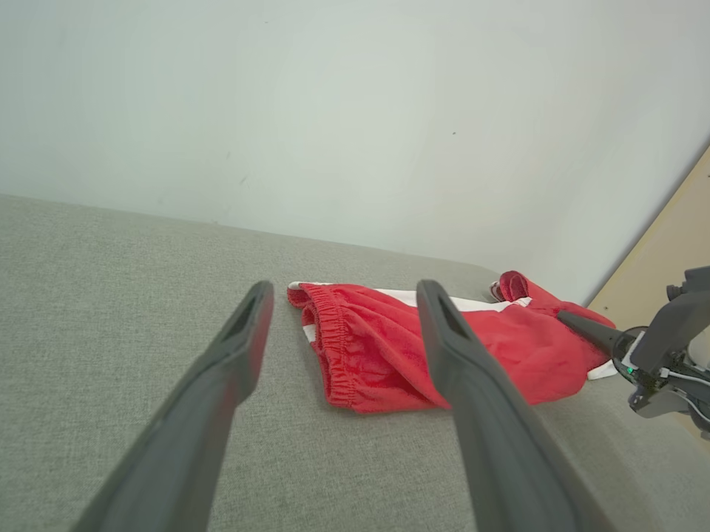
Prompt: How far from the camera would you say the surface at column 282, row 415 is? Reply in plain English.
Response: It's roughly 225 mm from the lens.

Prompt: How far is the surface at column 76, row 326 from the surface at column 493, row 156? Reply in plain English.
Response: Roughly 807 mm.

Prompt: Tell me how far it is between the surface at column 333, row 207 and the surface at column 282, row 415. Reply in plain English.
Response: Roughly 525 mm.

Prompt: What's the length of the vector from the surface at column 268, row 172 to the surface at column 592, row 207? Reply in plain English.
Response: They're about 922 mm apart.

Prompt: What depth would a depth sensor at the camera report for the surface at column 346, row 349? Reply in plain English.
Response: 251 mm, roughly.

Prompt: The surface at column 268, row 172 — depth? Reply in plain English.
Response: 621 mm.

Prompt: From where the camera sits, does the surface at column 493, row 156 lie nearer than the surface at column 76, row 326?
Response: No.

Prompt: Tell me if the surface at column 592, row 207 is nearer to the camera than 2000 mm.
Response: Yes.

